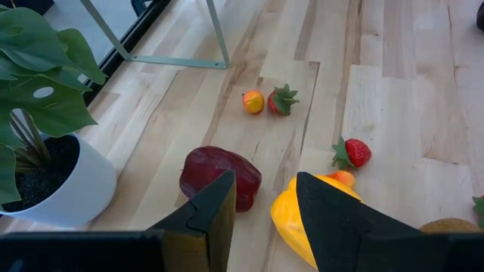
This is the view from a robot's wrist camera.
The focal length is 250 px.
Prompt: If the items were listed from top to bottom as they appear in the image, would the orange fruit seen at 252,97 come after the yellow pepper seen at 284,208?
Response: no

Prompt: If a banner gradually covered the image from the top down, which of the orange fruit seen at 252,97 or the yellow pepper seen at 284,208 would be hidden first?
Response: the orange fruit

